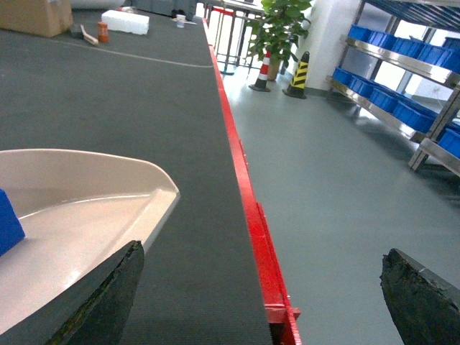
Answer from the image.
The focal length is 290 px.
The camera depth at the red border strip near column 248, row 208 is 53.8 centimeters.
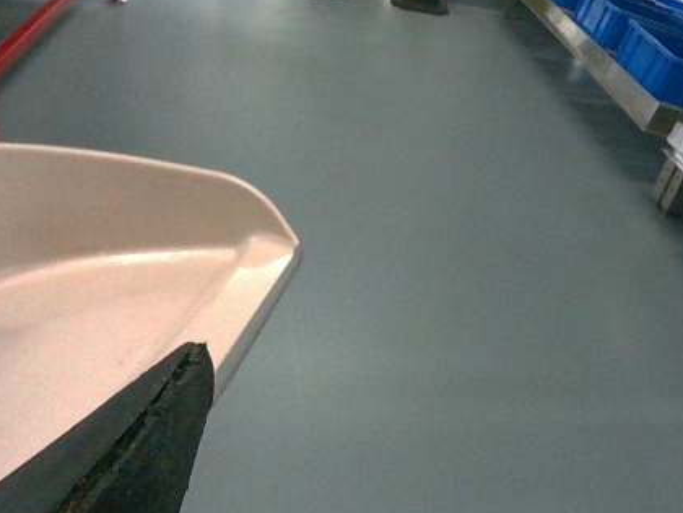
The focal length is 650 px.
The camera depth at the tray near column 69, row 289 is 25.8 centimeters.
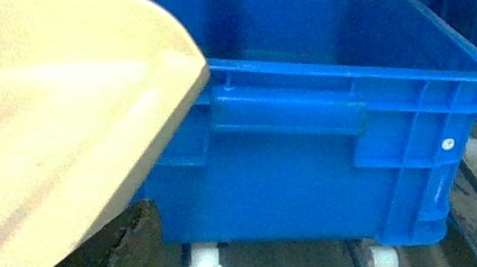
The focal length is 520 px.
The camera depth at the large blue ribbed crates near column 295, row 89 is 34.6 centimeters.
